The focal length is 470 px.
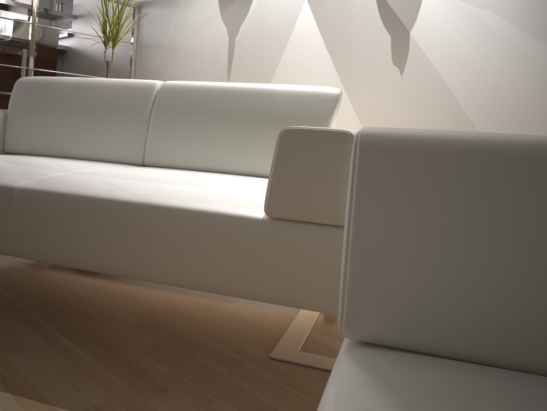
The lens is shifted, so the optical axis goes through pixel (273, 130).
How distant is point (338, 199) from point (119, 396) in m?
0.61

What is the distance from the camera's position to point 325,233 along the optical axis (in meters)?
0.99

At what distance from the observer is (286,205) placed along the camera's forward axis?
1.01 metres

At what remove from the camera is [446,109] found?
2013mm

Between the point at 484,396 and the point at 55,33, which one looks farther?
the point at 55,33

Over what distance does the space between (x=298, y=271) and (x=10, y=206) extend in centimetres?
79

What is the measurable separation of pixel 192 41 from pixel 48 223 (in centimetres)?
220

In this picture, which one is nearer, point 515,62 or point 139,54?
point 515,62

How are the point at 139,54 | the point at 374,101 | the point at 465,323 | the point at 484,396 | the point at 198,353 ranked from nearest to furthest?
the point at 484,396
the point at 465,323
the point at 198,353
the point at 374,101
the point at 139,54

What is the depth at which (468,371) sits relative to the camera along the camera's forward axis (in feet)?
1.23

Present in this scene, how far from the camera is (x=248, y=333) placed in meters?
1.30

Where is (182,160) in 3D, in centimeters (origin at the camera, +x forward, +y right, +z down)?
(175, -34, 11)

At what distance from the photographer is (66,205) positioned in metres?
1.18

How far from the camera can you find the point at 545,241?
39cm

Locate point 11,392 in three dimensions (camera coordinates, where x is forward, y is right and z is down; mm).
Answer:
(955, -535, 534)

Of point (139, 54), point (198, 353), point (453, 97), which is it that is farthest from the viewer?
point (139, 54)

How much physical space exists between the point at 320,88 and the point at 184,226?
2.68 ft

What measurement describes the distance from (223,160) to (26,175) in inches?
25.1

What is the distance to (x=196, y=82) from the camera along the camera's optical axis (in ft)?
6.09

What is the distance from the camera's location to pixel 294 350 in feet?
3.95

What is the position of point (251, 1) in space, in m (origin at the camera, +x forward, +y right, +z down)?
(2.84, -0.13, -0.78)

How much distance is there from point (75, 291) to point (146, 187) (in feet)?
1.84

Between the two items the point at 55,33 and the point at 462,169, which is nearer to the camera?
the point at 462,169
